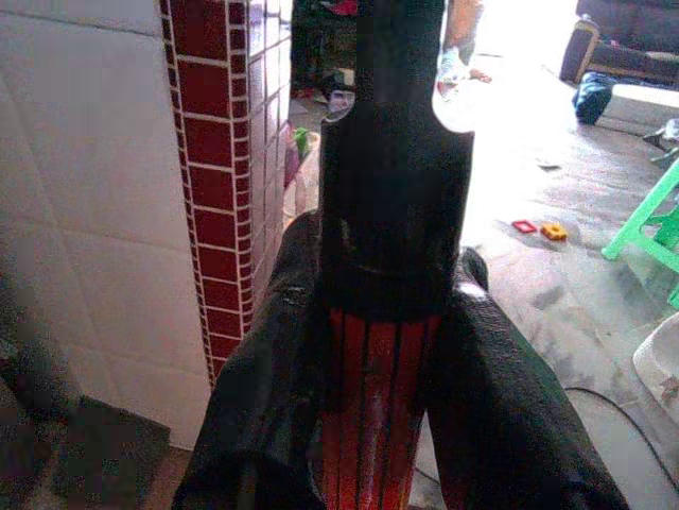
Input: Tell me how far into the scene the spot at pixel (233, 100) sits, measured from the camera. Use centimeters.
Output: 35.9 centimeters or so.
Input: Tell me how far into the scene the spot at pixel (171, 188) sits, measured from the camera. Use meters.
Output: Looks like 0.426 meters.
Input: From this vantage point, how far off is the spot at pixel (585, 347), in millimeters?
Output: About 1117 millimeters from the camera.
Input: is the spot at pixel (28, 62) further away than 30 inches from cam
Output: no
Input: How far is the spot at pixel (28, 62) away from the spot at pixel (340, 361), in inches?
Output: Just about 17.5 inches.
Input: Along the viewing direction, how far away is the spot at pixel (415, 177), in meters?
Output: The camera is 0.061 meters from the spot at pixel (415, 177).
